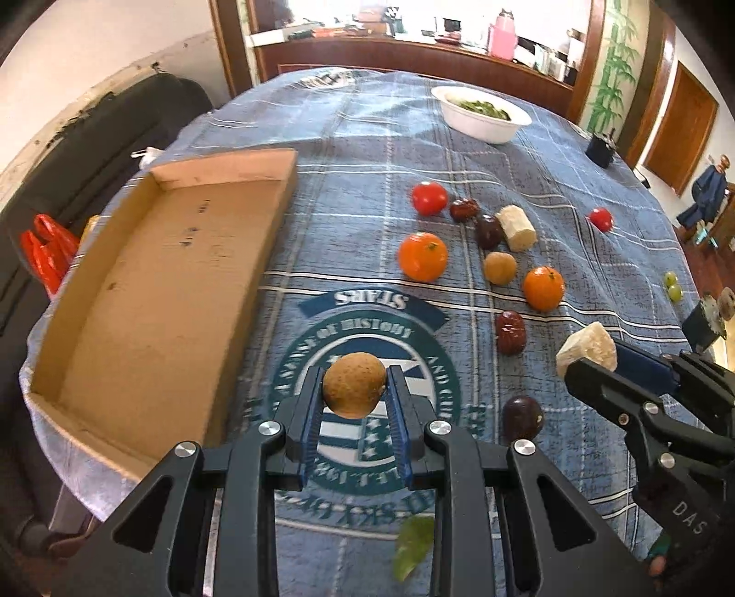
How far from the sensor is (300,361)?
0.578 ft

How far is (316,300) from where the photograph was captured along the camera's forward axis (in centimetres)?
20.1

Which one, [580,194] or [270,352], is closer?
[270,352]

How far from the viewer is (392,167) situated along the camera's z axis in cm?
28.2

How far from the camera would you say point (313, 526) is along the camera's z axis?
11.9 centimetres

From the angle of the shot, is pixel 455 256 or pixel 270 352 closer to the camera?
pixel 270 352

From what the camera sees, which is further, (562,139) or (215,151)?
(562,139)

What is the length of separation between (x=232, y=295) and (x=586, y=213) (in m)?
0.405

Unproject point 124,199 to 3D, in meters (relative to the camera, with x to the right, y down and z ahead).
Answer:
(-0.263, -0.116, 0.231)

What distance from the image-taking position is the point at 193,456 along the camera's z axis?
61mm

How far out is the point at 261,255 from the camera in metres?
0.187

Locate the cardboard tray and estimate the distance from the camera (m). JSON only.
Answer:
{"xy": [152, 294], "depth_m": 0.202}

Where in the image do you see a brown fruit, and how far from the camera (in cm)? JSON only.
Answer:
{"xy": [354, 385], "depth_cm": 10.7}

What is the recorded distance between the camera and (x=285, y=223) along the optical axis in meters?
0.245

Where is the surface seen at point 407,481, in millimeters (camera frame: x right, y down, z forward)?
(15, 50, 66)

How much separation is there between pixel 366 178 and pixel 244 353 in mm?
209

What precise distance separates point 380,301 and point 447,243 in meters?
0.083

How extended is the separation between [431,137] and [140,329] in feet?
1.304

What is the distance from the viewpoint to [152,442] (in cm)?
14.0
